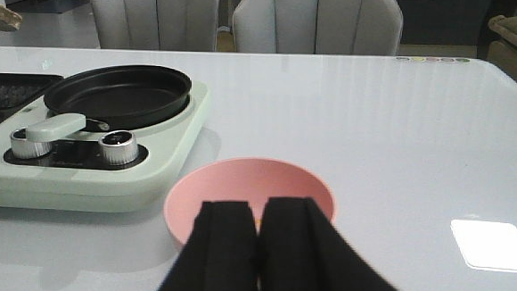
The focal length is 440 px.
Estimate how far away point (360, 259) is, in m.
0.086
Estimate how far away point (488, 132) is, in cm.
56.9
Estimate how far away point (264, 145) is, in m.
0.542
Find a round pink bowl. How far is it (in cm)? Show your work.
Pixel: (253, 180)
Edge pixels: (163, 209), (323, 182)
Size in the image = √((323 − 163)² + (209 − 182)²) = 162 px
Real size ≈ 13.1 cm
Depth = focal length × real size ÷ size in the image = 440 × 13.1 ÷ 162 = 35.6 cm
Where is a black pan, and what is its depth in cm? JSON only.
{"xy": [130, 96], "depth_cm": 54.4}
